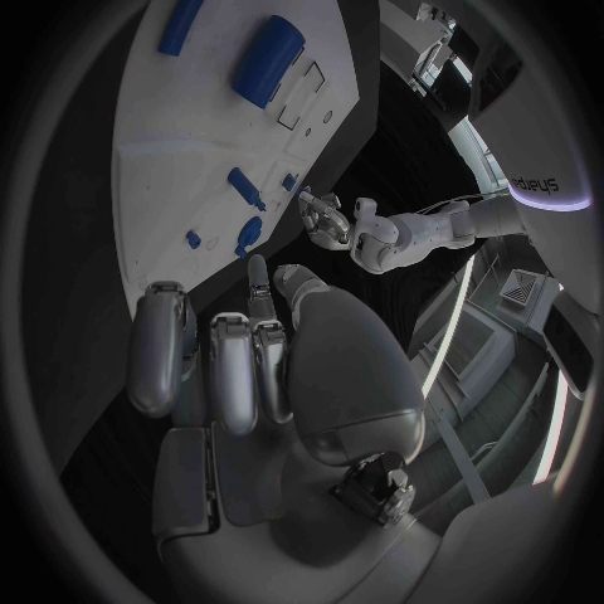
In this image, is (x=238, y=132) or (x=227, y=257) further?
(x=227, y=257)

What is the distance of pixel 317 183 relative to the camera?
1.541 feet

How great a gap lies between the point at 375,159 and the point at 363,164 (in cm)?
12.4

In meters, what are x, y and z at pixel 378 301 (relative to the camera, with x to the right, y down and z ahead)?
(0.648, 0.000, 1.286)

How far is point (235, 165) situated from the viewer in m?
0.15

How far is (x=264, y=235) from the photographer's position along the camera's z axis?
0.42 meters

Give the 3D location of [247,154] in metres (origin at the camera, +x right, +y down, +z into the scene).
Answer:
(-0.056, -0.129, 0.154)

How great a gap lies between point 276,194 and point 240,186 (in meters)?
0.16

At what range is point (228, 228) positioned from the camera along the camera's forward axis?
0.777 feet

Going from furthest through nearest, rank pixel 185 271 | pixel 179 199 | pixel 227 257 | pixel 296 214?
pixel 296 214, pixel 227 257, pixel 185 271, pixel 179 199

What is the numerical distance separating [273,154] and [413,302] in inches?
73.39

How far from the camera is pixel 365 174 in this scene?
116.5cm

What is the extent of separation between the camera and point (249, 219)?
286 millimetres

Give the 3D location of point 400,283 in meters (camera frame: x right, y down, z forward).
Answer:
(0.975, -0.134, 1.438)

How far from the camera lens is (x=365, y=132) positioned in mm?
470

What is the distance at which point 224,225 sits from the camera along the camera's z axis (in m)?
0.22

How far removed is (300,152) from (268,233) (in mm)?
206

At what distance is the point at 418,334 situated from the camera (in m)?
2.85

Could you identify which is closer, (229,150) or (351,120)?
(229,150)

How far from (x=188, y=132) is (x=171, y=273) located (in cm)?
13.8

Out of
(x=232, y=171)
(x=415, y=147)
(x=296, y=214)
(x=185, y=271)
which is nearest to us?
(x=232, y=171)

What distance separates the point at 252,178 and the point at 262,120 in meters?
0.07

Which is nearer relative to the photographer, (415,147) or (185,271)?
(185,271)
